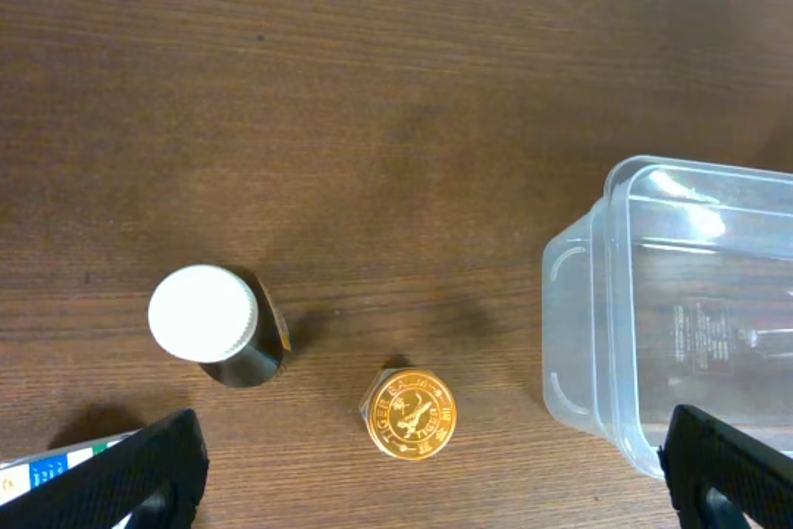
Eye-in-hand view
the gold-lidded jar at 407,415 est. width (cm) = 4
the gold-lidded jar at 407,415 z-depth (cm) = 21
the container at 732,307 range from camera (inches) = 12
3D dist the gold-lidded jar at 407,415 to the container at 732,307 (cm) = 24
